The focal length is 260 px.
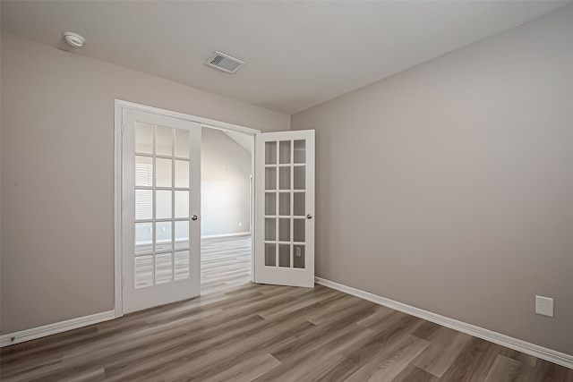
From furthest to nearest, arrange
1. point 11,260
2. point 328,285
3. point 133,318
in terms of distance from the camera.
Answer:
point 328,285 > point 133,318 > point 11,260

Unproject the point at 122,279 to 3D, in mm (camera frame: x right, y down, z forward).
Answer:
(-1650, 890, 2582)

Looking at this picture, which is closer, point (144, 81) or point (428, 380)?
point (428, 380)

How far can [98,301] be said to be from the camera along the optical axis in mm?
2451

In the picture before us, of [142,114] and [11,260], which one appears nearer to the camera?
[11,260]

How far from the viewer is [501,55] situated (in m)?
2.10

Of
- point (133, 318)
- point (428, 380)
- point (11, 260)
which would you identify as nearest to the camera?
point (428, 380)

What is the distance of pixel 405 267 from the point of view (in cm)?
271

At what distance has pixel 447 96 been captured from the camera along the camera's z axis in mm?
2406

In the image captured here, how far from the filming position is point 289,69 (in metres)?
2.69

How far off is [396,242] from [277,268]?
1.60 m

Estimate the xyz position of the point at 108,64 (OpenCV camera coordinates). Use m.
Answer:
(-1.74, -1.24, 2.52)

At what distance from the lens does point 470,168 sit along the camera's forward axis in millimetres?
2254

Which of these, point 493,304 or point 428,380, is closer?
point 428,380

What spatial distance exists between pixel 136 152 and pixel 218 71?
1.22 metres

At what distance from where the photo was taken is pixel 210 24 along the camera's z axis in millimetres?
2000

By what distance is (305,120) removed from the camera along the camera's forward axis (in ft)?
12.7

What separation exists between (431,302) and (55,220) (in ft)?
11.6

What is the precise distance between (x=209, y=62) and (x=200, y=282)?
2462mm

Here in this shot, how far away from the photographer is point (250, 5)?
5.91 feet

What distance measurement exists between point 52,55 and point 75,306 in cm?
224

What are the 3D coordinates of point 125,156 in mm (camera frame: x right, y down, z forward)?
(-1646, -358, 2633)

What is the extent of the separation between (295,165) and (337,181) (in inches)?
24.1
